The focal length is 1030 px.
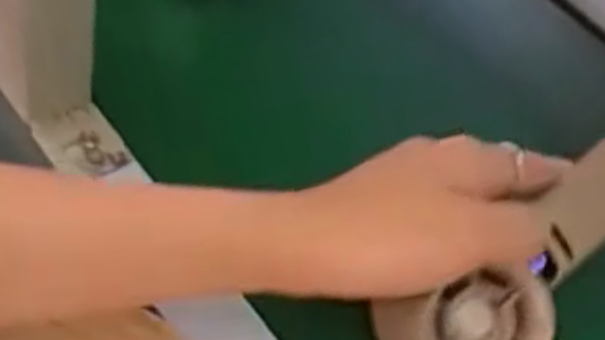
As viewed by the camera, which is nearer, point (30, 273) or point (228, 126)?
point (30, 273)

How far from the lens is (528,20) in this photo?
2.241ft

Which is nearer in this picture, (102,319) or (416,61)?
(102,319)

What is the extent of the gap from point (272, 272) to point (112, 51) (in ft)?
1.048

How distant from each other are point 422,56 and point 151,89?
0.186 metres

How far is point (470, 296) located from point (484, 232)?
0.038m

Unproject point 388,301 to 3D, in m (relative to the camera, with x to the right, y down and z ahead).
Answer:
(0.035, 0.054, 0.434)

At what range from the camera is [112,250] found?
1.307 ft

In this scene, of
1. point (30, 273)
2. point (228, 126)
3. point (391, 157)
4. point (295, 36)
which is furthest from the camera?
point (228, 126)

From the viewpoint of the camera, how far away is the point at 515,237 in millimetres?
428

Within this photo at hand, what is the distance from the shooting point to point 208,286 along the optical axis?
16.66 inches

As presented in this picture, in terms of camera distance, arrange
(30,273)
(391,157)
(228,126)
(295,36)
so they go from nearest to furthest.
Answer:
(30,273)
(391,157)
(295,36)
(228,126)

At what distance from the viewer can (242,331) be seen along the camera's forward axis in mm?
500

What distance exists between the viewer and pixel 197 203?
1.341ft

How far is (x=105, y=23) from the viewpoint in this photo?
2.188 ft

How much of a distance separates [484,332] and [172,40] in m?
0.322

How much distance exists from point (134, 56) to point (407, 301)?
1.081 feet

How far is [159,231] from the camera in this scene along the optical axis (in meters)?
0.403

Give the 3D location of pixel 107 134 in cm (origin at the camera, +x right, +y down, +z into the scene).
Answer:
(-10.0, -1.8, 52.4)

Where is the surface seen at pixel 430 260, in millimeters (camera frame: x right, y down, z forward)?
(50, 36, 416)

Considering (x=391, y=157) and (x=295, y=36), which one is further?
(x=295, y=36)

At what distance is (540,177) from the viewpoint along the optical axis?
47.2cm

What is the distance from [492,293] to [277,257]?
0.099m
